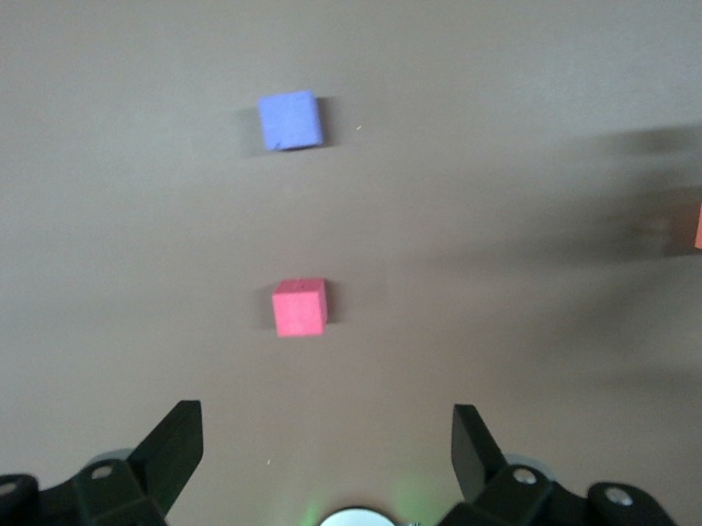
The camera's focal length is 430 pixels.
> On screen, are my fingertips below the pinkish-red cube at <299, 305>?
Yes.
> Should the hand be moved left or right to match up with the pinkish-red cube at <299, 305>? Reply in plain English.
I'd say left.
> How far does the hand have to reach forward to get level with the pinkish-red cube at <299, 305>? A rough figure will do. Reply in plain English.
Around 0.38 metres forward.
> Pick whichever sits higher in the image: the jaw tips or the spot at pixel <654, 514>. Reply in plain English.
In the image, the jaw tips appear higher than the spot at pixel <654, 514>.
